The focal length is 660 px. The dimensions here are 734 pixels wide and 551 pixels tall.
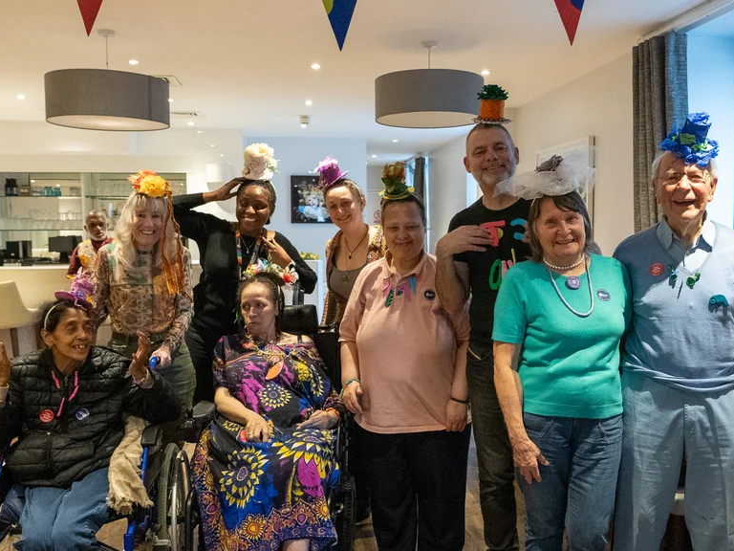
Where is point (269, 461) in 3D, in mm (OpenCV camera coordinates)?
(-327, 628, 2229)

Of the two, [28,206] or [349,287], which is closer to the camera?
[349,287]

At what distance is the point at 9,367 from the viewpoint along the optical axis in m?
2.18

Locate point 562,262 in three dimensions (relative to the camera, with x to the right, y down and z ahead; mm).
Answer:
(562, -37, 1867)

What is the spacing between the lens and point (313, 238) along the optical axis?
10480 millimetres

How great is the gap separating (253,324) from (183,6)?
244cm

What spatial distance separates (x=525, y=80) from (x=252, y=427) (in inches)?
194

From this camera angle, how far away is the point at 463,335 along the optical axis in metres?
2.21

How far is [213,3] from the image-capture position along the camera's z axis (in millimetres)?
3969

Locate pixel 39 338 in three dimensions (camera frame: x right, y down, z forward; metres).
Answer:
(-1.19, 0.23, 2.44)

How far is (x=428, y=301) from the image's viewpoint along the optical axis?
2180 mm

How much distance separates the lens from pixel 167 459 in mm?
2454

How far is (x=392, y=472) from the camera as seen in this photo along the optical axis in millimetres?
2215

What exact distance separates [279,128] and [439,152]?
3.53 meters

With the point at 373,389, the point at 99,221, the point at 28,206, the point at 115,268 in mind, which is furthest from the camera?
the point at 28,206

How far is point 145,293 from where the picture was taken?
2.68 m

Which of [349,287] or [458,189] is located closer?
[349,287]

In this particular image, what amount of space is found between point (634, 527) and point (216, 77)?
531 centimetres

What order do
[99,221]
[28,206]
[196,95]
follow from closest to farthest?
[99,221]
[196,95]
[28,206]

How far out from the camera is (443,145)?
11321 millimetres

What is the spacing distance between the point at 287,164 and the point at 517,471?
350 inches

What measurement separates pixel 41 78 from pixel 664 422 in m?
6.09

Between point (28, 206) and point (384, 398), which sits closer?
point (384, 398)
